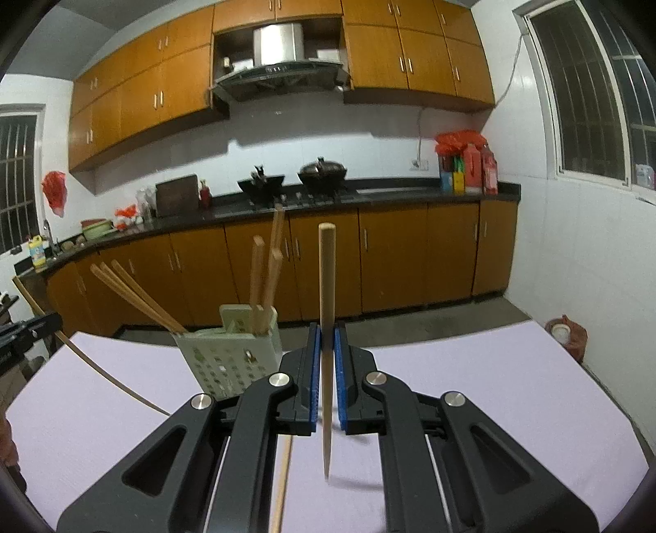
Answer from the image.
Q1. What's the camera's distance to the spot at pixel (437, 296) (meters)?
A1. 1.592 m

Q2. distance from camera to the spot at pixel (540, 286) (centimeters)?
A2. 122.7 cm

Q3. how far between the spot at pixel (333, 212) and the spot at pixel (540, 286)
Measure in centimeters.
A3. 144.4 cm

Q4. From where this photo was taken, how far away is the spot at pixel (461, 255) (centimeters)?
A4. 149.5 cm

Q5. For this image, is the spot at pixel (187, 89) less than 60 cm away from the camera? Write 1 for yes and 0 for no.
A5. 0

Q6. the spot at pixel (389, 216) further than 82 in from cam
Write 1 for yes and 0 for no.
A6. 0

